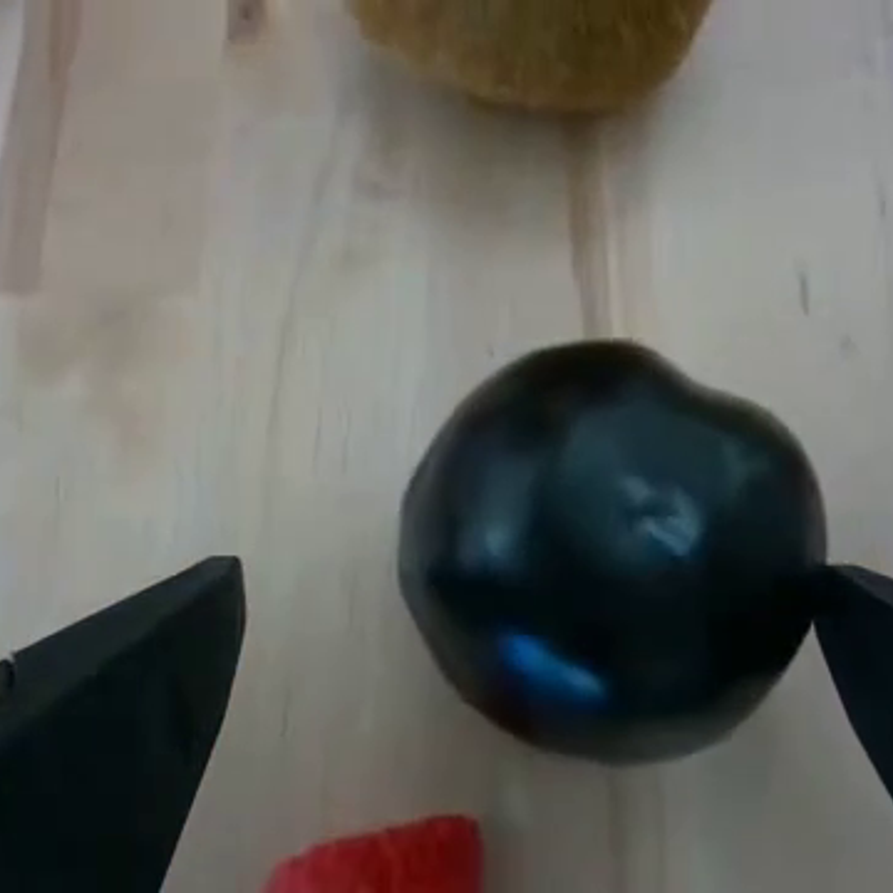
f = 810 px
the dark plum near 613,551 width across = 5.2 cm
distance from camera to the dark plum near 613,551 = 8.7 cm
